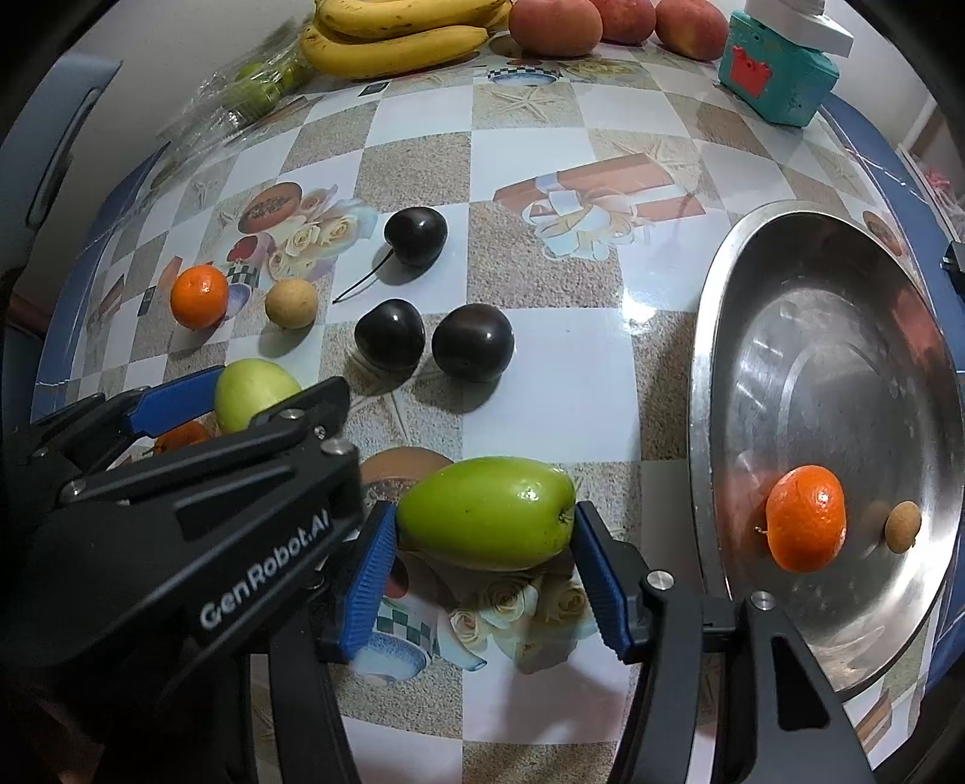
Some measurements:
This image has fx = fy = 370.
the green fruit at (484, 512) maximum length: 0.053 m.
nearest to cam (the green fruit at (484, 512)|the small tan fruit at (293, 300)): The green fruit.
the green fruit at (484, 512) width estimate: 0.033 m.
